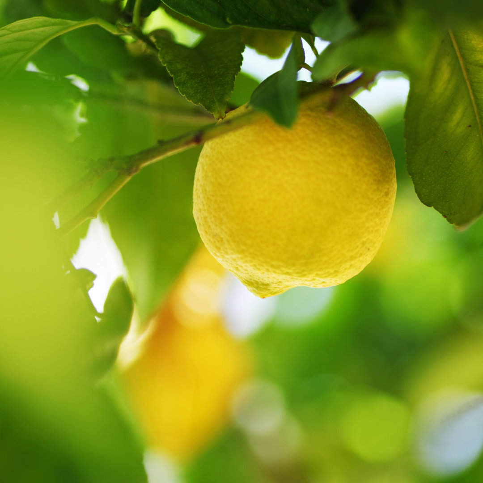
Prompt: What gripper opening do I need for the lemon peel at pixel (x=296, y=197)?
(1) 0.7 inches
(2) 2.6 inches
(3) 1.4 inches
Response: 2

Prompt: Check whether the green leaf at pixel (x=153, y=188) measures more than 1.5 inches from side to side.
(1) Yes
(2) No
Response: 1

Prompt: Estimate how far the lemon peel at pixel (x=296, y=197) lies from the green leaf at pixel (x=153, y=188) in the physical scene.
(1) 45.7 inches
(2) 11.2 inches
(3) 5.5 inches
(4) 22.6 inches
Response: 3

